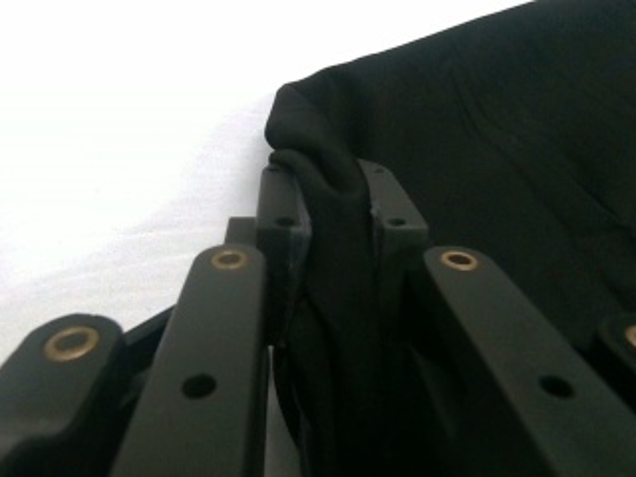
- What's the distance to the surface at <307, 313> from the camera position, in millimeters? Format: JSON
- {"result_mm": 83}
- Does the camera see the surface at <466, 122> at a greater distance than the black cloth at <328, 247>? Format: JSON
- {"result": true}
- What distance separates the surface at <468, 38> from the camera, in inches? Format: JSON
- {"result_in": 5.5}
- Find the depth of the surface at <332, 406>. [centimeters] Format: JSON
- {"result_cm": 7.8}
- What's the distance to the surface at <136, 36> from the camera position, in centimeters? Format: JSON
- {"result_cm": 13.1}
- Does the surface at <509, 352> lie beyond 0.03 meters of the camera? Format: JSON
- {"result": true}
